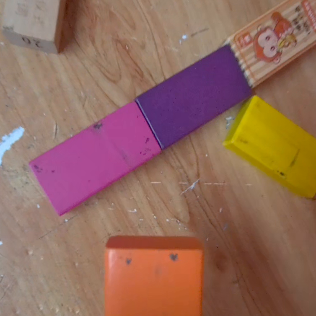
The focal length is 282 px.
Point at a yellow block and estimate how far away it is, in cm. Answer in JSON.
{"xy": [280, 147], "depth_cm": 16.2}
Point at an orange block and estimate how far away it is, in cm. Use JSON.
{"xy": [153, 286], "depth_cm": 8.0}
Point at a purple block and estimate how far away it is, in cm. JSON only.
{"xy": [192, 102], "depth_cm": 15.2}
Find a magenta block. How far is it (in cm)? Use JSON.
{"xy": [95, 158], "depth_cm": 14.2}
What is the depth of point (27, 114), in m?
0.151
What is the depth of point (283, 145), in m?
0.162
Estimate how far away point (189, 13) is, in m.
0.166
